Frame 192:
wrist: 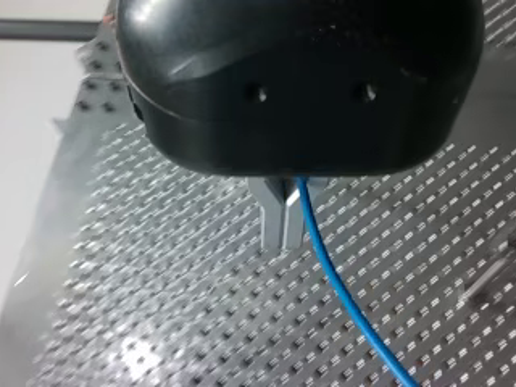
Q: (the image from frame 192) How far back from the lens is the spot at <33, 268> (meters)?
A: Approx. 0.461 metres.
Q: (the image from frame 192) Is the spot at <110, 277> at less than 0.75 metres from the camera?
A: Yes.
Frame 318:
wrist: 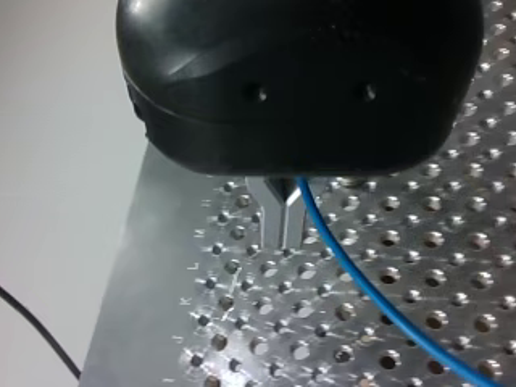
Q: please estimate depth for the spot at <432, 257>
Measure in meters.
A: Approx. 0.239 metres.
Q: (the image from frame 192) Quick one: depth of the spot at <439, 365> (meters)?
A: Approx. 0.393 metres.
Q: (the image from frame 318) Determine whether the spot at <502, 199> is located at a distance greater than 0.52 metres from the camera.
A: No.
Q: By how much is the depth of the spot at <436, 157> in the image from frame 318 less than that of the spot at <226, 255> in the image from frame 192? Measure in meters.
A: 0.185 metres.
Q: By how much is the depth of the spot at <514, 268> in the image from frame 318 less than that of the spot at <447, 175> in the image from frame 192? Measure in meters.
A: 0.246 metres.
